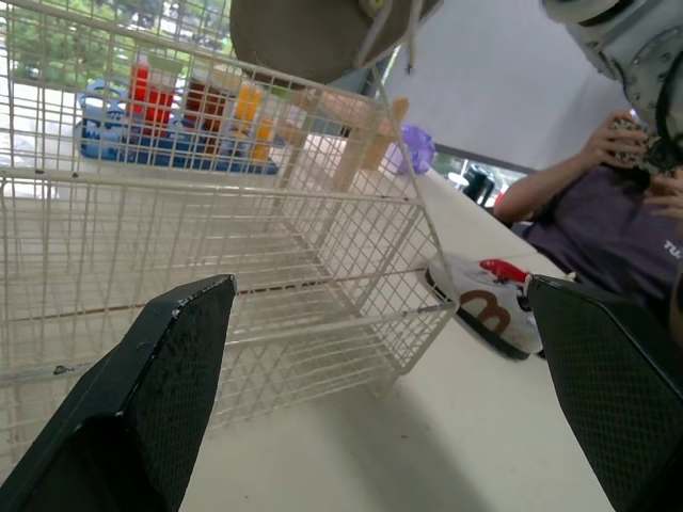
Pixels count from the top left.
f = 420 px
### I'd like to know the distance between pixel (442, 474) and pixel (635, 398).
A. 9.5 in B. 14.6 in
A.

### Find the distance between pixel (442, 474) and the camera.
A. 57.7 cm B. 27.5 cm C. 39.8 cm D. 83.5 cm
B.

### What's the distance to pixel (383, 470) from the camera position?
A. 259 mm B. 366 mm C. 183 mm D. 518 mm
A.

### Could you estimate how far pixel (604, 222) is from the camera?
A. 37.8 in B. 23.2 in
A.

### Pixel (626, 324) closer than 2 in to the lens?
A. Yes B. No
B.

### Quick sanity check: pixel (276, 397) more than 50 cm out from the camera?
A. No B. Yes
A.

